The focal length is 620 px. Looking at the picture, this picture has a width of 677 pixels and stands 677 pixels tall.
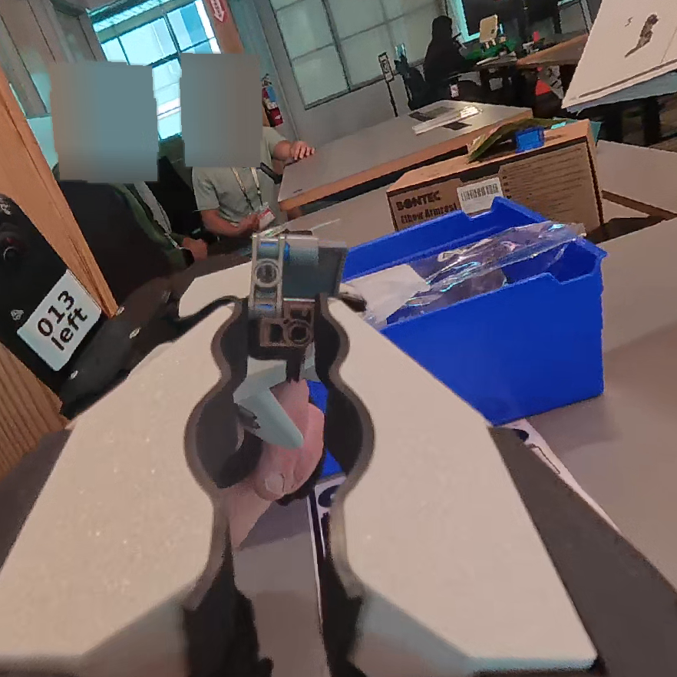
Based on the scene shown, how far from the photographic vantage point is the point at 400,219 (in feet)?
3.23

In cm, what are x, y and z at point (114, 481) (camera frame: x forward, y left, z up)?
(8.0, 3.1, -2.0)

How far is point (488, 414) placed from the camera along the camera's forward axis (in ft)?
1.43

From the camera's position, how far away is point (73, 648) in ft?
0.20

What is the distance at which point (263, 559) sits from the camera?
1.267 feet

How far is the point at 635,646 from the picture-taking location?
0.07 meters

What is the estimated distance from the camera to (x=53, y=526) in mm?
73

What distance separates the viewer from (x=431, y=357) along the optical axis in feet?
1.34

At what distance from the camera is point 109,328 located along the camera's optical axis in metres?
0.29

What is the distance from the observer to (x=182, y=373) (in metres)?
0.10

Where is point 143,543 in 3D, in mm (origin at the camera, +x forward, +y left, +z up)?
(72, 24, -25)

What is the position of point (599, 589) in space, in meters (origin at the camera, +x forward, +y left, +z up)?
(0.072, -0.029, -0.029)
